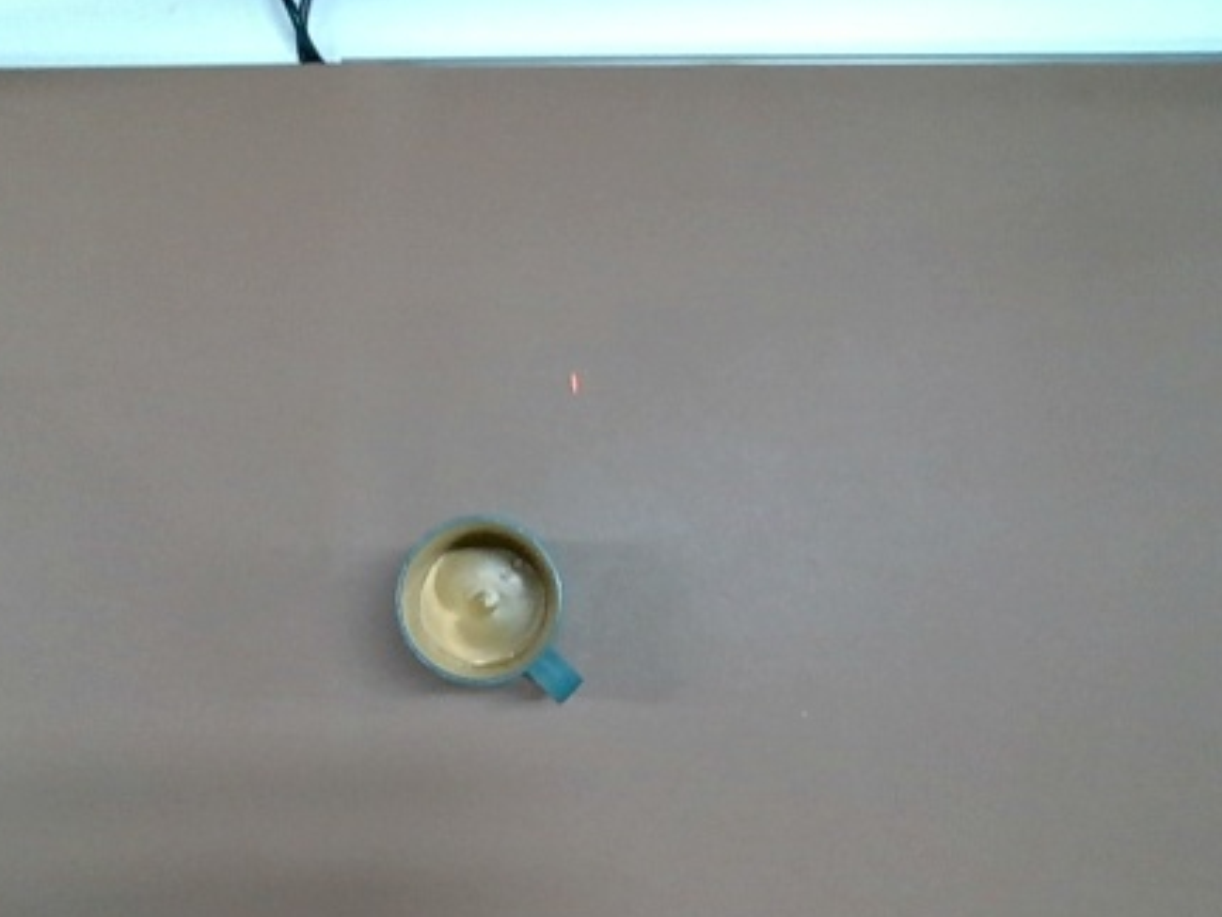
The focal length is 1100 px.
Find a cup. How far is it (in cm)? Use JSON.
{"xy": [478, 602], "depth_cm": 62.1}
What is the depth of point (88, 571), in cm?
63.1
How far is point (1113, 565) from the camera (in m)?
0.62
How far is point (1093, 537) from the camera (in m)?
0.62
